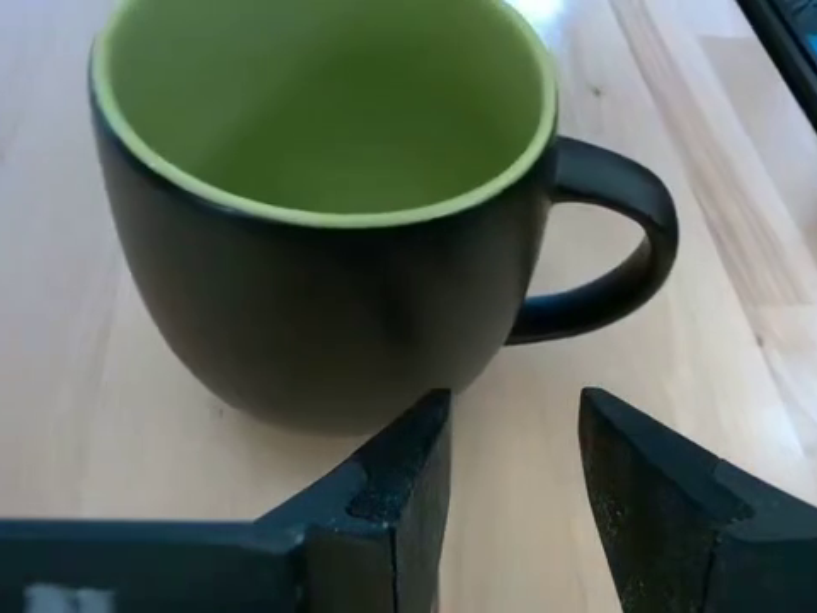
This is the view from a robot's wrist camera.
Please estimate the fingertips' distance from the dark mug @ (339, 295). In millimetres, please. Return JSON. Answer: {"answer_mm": 41}
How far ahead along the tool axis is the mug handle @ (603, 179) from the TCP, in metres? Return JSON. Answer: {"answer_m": 0.026}
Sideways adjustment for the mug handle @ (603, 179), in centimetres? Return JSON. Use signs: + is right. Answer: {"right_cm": 2.0}
